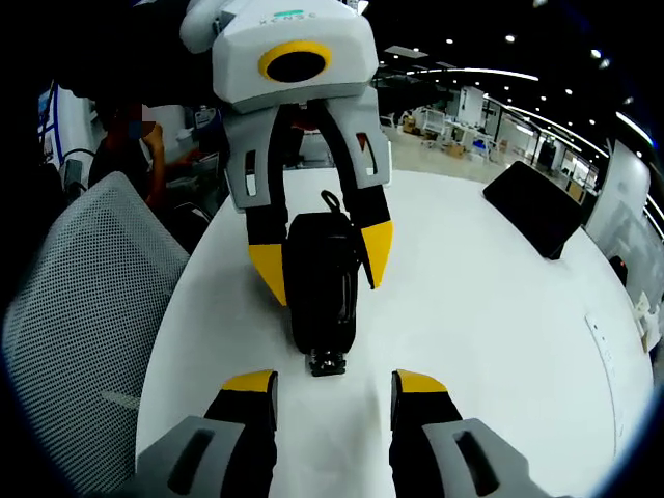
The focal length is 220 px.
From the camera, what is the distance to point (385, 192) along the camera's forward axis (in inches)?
14.49

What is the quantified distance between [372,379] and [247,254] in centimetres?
19.1

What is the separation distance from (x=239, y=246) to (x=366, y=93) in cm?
22.3

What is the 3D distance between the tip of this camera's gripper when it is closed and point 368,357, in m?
0.04

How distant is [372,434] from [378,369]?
5.2 centimetres

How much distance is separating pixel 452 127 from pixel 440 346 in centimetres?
447.0

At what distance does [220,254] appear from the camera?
24.4cm

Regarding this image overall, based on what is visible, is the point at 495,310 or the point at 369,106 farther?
the point at 495,310

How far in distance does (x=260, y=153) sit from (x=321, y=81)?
0.06 meters

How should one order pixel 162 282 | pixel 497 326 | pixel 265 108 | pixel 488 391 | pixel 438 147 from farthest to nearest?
pixel 438 147 → pixel 162 282 → pixel 497 326 → pixel 488 391 → pixel 265 108

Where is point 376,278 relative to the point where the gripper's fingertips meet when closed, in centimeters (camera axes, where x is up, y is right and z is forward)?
(5.1, 2.5, 2.4)

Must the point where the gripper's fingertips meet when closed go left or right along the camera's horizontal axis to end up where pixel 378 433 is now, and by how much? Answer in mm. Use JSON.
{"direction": "right", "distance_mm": 27}

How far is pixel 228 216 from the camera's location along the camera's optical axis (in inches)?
12.18

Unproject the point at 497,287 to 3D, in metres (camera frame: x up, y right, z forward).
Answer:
(-0.030, 0.199, 0.212)

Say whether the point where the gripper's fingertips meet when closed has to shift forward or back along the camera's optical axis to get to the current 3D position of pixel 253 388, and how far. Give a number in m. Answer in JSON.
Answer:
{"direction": "back", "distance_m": 0.045}

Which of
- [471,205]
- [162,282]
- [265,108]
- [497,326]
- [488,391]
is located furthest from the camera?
[471,205]

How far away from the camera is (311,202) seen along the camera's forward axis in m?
0.34

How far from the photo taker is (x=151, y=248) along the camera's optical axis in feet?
0.67

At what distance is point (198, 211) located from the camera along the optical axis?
713 mm

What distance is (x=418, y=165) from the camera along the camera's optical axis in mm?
2581

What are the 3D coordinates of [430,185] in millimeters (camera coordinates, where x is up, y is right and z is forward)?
(167, 205, 415)

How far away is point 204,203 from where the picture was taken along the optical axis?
80.3 cm

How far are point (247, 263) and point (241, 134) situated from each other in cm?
15.5

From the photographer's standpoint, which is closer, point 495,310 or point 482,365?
point 482,365

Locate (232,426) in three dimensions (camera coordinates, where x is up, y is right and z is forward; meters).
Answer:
(-0.054, -0.033, 0.052)

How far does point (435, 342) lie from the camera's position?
167mm

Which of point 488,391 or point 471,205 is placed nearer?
point 488,391
